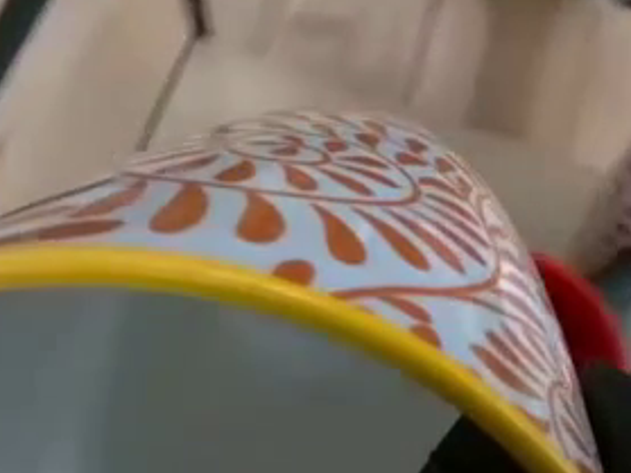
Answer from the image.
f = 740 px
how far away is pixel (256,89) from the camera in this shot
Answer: Close to 0.440 metres.
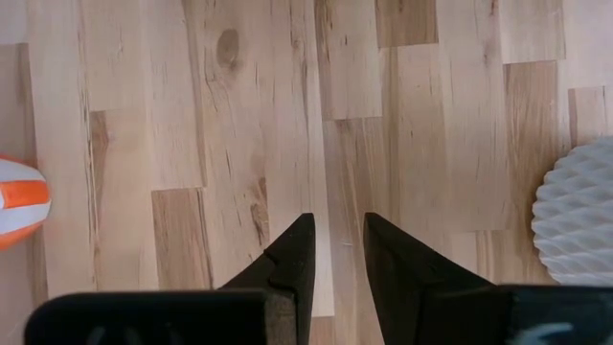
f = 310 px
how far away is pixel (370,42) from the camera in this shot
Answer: Close to 0.226 metres.
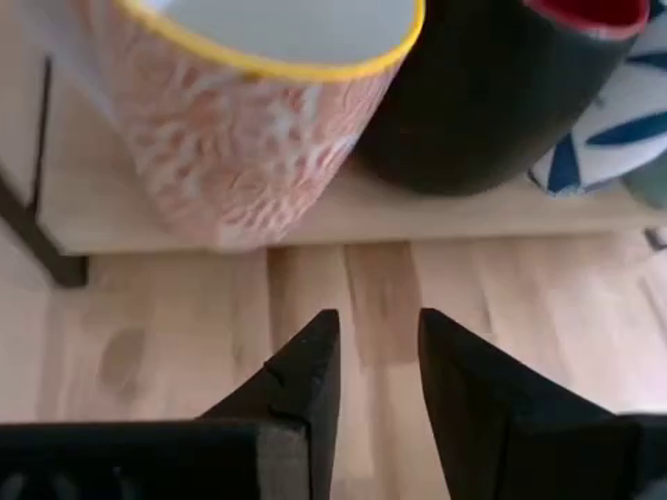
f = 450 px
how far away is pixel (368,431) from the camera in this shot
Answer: Close to 0.214 metres.
